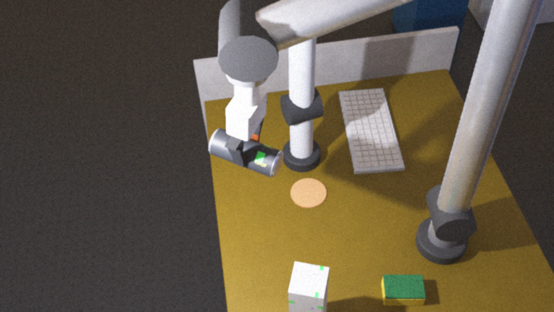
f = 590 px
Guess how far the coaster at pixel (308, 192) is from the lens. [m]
It's 1.48 metres away.
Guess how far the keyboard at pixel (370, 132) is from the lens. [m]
It's 1.59 metres away.
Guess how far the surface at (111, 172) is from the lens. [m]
It's 2.66 metres away.
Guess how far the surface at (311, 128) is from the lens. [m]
It's 1.45 metres away.
